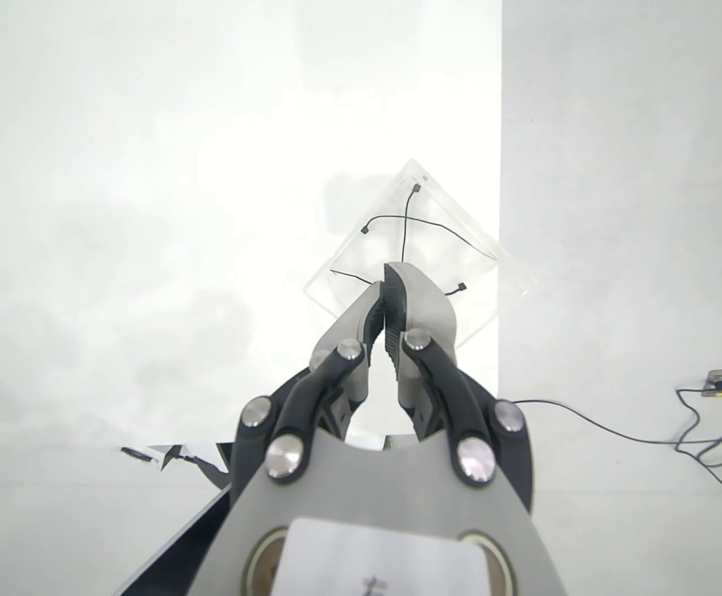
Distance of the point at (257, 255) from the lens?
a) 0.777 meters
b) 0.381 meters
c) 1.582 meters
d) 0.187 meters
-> d
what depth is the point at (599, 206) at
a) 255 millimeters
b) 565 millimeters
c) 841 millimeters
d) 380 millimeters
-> c
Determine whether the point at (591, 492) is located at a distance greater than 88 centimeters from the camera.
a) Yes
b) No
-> a
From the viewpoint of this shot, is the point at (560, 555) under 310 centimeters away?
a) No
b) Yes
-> b
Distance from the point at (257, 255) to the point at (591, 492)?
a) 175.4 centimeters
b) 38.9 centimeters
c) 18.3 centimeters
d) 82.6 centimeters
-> a
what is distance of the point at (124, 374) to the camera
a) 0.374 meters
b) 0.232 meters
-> b
